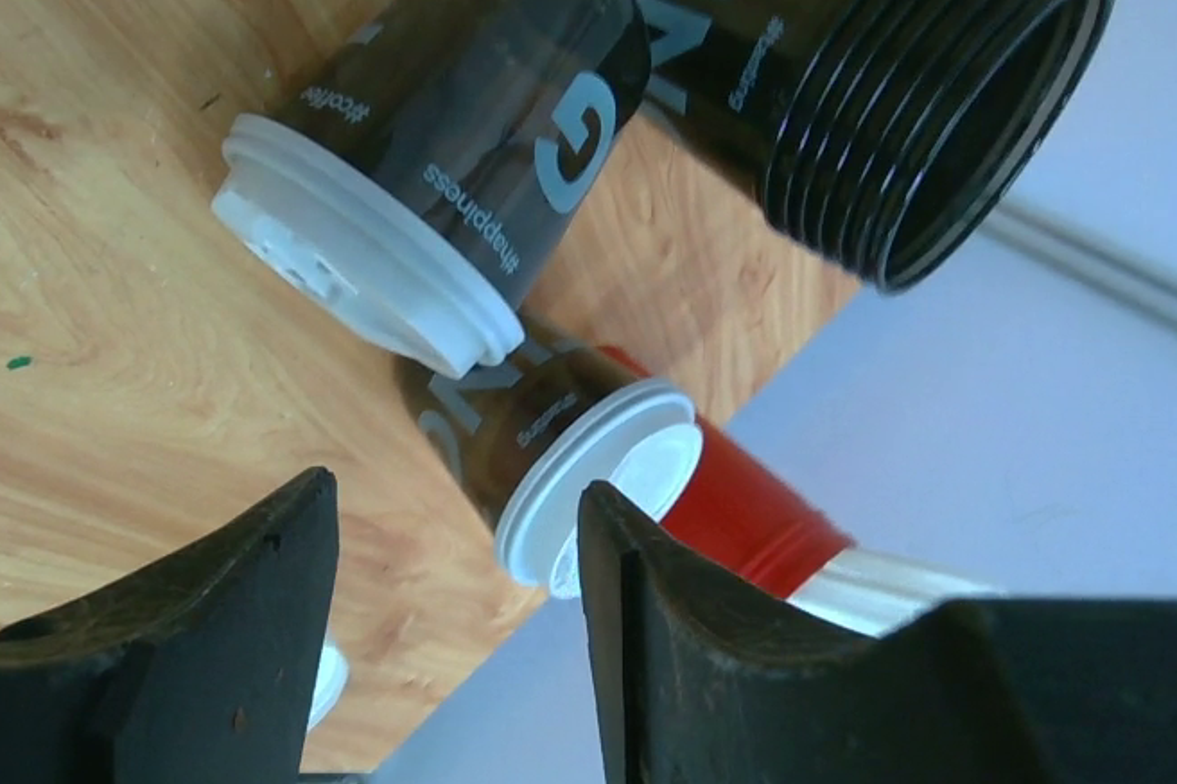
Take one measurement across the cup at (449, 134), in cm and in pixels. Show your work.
Physical span ≈ 7.3 cm
Endpoints: (323, 71), (581, 200)
Span in pixels = √((581 - 323)² + (200 - 71)²) = 288 px
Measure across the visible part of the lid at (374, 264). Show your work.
Physical span ≈ 8.4 cm
Endpoints: (224, 151), (501, 361)
Span in pixels = √((501 - 224)² + (361 - 151)²) = 348 px
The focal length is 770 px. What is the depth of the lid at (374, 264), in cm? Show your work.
Depth = focal length · physical span / span in pixels = 770 · 8.4 / 348 = 18.6 cm
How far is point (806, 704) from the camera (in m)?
0.045
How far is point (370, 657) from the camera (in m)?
0.465
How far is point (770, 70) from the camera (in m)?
0.201
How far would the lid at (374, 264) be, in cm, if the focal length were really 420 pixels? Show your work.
Depth = focal length · physical span / span in pixels = 420 · 8.4 / 348 = 10.1 cm
